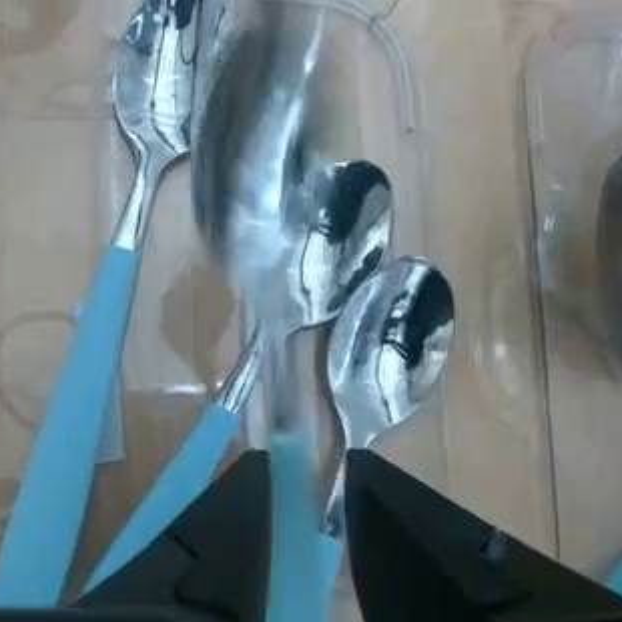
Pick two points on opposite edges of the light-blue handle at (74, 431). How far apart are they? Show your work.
Actual size ≈ 1.2 cm
Edges: (44, 422), (98, 439)
Size in the image = sqrt((98 - 44)^2 + (439 - 422)^2) = 57 px
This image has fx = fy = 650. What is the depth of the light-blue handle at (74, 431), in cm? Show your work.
Distance from the camera = focal length * actual size / size in the image = 650 * 1.2 / 57 = 13.7 cm
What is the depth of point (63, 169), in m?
0.159
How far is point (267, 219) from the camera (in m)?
0.156
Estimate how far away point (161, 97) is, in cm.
15.5
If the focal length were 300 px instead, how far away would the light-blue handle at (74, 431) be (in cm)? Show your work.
Distance from the camera = focal length * actual size / size in the image = 300 * 1.2 / 57 = 6.3 cm
